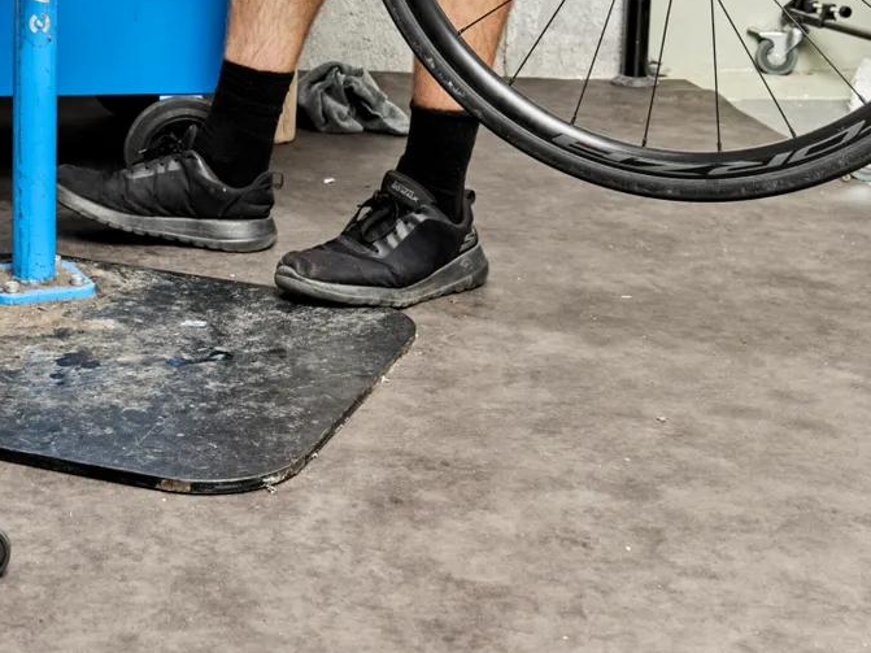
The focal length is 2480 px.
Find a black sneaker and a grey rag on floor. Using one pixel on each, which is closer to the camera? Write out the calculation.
Black sneaker: at (175, 200), depth ≈ 319.2 cm
Grey rag on floor: at (348, 103), depth ≈ 405.4 cm
Depths: 319.2 < 405.4
Closer: black sneaker
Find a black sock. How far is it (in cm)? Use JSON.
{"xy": [242, 122], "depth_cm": 316.2}
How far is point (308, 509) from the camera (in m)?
2.455
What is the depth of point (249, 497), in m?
2.477
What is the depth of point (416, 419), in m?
2.655
